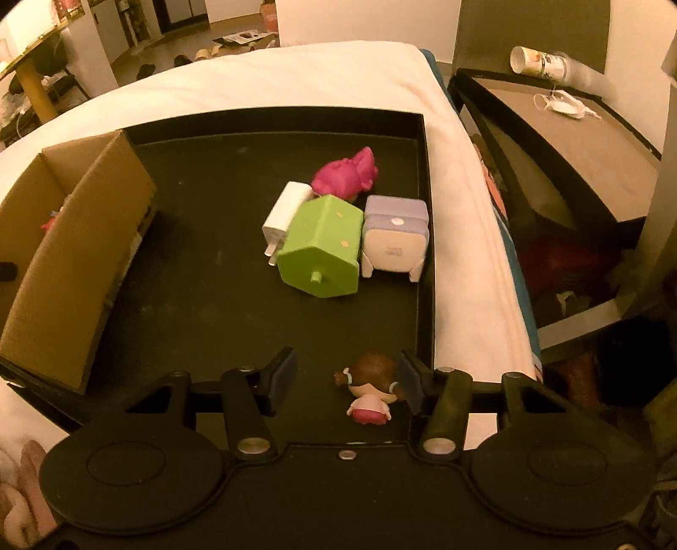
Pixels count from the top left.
1. The green block: how wide?
47 millimeters
2. Quick one: the magenta toy or the paper cup near [527, 61], which is farther out from the camera?
the paper cup
3. Looking at this picture, how long is the green block?
69 millimeters
